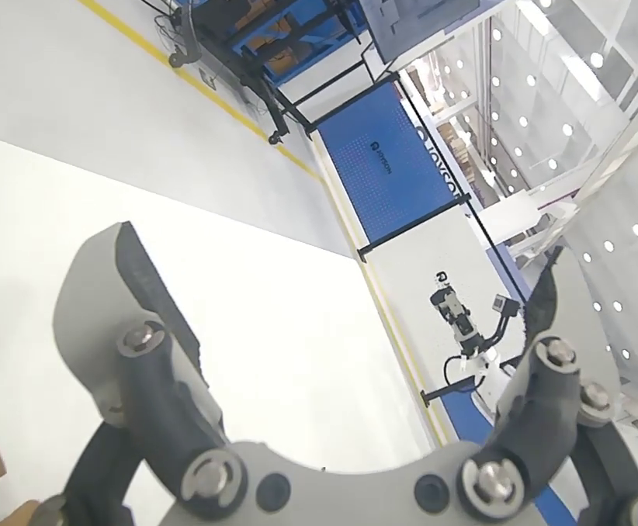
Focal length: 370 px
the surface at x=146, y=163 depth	1.40 m.
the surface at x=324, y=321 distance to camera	0.65 m.
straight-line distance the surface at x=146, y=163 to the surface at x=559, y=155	6.28 m.
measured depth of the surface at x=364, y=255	3.62 m.
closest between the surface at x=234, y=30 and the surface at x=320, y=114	The surface at x=234, y=30.
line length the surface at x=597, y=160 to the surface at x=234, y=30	5.37 m.
